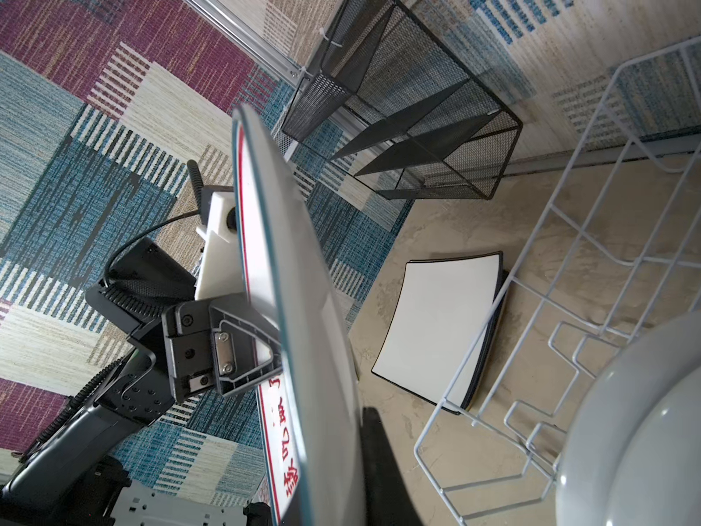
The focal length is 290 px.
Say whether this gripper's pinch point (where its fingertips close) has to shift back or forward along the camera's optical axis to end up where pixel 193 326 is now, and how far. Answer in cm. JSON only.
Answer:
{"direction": "forward", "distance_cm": 11.3}

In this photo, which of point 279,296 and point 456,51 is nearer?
point 279,296

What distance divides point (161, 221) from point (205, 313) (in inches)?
22.25

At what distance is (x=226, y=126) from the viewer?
0.679 metres

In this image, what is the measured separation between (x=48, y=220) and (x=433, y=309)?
759mm

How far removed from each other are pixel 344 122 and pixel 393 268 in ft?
1.191

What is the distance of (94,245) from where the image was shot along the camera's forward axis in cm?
61.9

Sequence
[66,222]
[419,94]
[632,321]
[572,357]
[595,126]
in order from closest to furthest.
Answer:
1. [632,321]
2. [572,357]
3. [595,126]
4. [419,94]
5. [66,222]

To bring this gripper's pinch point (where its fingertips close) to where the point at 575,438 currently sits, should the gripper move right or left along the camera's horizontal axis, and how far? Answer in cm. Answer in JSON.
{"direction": "right", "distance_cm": 12.0}

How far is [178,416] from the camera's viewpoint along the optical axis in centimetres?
73.1

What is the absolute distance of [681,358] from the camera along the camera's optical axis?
147mm

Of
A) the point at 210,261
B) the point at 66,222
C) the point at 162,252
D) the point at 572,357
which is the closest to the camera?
the point at 210,261

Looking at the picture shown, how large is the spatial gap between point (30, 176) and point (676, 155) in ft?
3.343

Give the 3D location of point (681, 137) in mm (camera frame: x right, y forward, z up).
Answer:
(390, 347, 139)

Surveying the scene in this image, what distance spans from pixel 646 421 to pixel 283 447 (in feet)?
0.618

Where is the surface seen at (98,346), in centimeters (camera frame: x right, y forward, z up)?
(-55.3, 64.8, -17.1)

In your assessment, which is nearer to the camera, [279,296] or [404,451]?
[279,296]

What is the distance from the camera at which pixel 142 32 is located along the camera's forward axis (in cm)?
59.6

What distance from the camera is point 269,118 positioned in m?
0.710

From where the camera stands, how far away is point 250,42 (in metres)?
0.650

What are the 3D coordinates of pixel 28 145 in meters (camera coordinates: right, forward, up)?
(-0.611, 0.557, 0.210)

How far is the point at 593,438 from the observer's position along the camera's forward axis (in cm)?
15.2

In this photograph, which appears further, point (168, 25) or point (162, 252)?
point (168, 25)

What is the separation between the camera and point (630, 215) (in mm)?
348

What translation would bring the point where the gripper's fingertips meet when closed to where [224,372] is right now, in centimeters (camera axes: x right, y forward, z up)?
(-8.6, 11.0, -2.1)

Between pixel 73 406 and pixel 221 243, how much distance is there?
0.854 ft

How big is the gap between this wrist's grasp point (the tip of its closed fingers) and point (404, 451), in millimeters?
449
